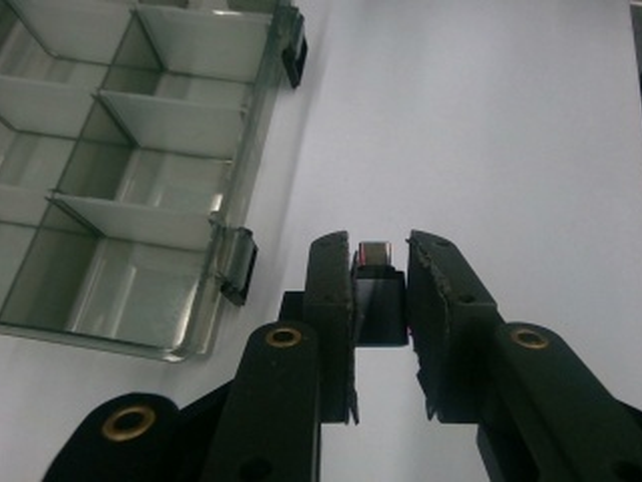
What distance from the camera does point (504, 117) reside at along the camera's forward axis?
0.743ft

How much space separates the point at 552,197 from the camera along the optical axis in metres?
0.210

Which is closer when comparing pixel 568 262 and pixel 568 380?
pixel 568 380

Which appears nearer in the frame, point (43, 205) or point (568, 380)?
point (568, 380)

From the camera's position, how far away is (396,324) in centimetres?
9.0

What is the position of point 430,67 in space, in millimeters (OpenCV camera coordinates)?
(61, -96, 238)

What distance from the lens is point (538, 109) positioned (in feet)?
0.749

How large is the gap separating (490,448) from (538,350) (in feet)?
0.055

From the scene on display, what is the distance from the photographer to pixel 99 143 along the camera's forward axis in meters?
0.190

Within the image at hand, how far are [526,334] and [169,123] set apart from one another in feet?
0.576

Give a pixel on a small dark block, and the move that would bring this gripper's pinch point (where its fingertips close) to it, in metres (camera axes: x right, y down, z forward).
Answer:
(378,292), offset (-0.003, 0.003, -0.023)

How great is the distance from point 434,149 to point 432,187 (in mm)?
22

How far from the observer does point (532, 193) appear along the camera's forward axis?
211mm

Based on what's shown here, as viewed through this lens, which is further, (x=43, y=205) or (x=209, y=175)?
(x=209, y=175)

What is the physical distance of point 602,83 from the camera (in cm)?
23.4

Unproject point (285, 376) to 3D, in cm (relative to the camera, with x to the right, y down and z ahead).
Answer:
(-0.5, 1.8, 5.9)

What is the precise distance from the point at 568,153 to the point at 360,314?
186 millimetres

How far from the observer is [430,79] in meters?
0.235
